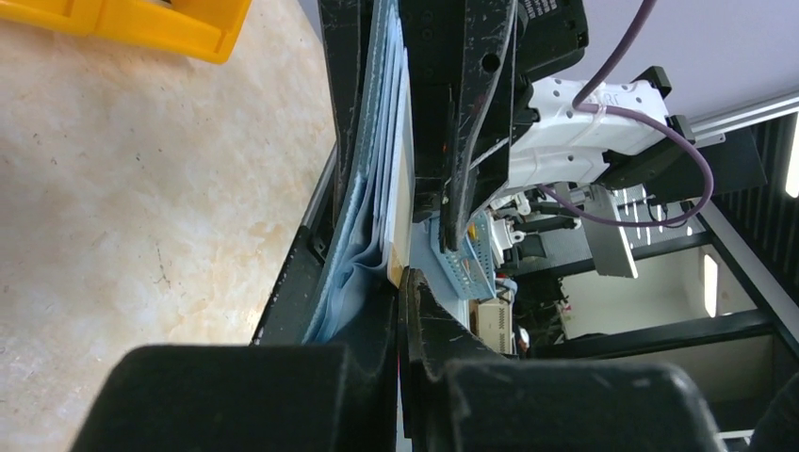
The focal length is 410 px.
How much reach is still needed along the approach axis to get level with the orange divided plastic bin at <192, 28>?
0.229 meters

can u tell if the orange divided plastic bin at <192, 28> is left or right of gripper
left

